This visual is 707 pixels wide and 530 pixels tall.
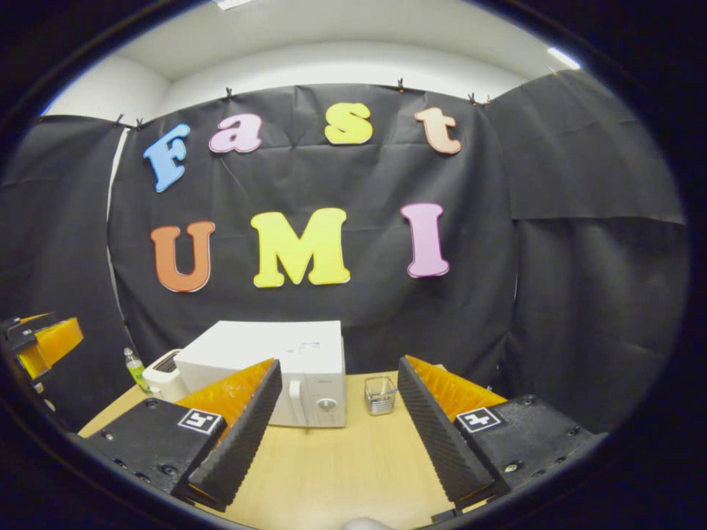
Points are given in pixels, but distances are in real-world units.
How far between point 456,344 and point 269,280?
0.83 m

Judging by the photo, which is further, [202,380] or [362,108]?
[362,108]

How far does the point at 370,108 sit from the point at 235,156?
603 mm

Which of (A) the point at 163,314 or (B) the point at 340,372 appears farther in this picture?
(A) the point at 163,314

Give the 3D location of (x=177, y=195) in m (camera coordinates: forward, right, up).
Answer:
(0.659, -0.651, 0.307)

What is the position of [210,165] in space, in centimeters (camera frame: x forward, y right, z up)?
(72.9, -55.8, 46.2)

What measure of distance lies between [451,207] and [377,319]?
0.57 metres

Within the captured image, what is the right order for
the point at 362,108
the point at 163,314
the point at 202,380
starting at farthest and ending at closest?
the point at 362,108, the point at 163,314, the point at 202,380

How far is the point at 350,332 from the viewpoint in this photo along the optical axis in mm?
861

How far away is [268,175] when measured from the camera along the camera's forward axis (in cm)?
77.6

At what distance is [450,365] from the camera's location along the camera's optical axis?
90.8 centimetres

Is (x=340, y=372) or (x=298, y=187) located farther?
(x=298, y=187)

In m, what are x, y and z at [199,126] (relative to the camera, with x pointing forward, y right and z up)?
(0.669, -0.632, 0.690)

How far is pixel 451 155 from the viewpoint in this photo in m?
0.81

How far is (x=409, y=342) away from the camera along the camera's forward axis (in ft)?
2.89

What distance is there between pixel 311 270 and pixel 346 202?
1.020 ft

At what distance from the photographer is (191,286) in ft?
2.40

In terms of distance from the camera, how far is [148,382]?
1.125 ft

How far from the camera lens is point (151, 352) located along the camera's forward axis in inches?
26.15

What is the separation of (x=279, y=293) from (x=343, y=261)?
0.901ft

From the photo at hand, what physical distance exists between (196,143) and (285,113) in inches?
15.57

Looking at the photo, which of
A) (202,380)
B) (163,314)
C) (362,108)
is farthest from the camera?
(362,108)

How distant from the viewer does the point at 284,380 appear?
418 mm
